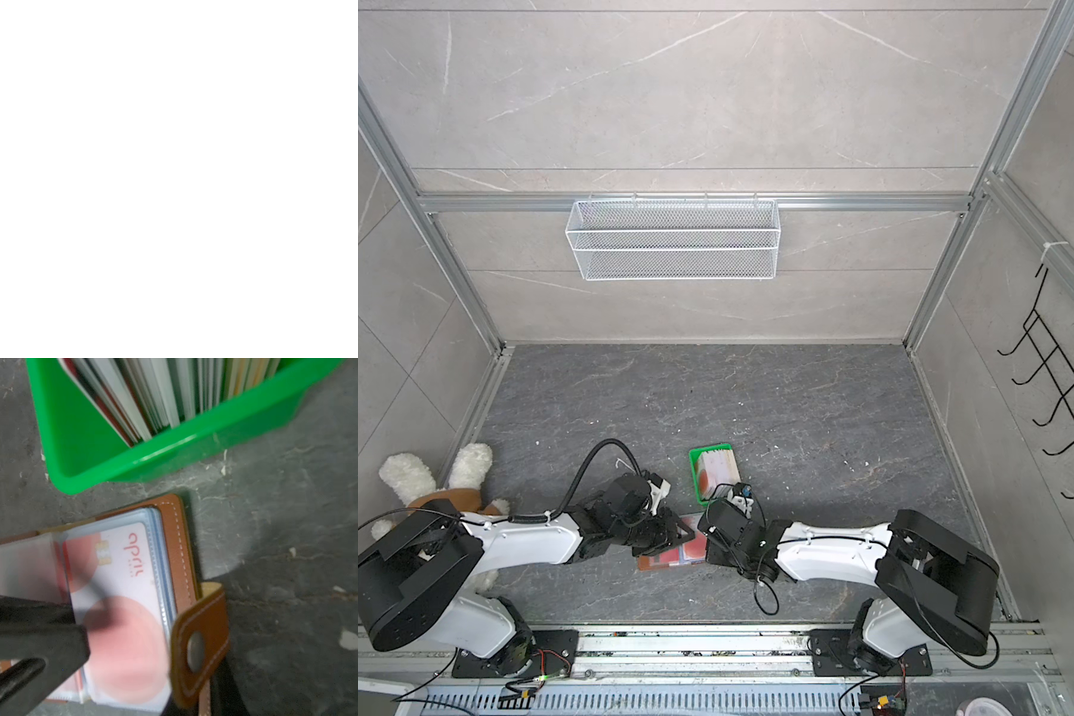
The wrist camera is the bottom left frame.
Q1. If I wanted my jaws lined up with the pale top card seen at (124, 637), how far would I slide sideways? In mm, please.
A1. left 41 millimetres

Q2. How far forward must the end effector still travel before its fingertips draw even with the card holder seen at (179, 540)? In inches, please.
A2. 0.8 inches

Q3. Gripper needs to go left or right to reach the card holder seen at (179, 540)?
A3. left

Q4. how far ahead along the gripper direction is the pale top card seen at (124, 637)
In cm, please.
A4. 0.9 centimetres

